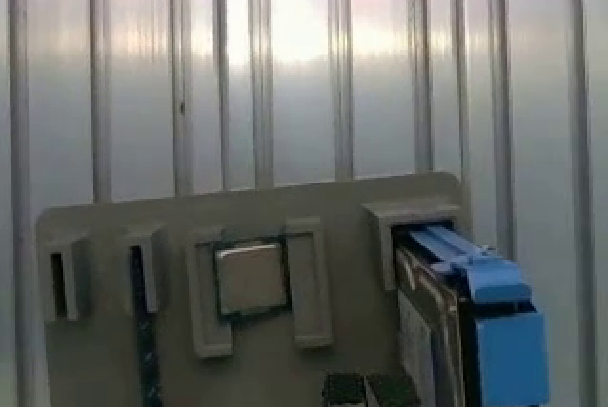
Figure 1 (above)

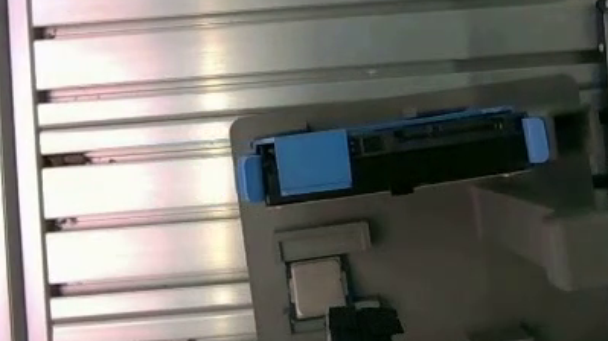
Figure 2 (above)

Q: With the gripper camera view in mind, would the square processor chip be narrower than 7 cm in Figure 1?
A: Yes
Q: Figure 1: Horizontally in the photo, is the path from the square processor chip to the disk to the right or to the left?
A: Right
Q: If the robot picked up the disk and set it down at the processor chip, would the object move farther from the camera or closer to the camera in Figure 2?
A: Farther
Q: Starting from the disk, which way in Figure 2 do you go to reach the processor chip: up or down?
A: Down
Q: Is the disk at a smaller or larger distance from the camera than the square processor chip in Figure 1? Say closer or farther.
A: Closer
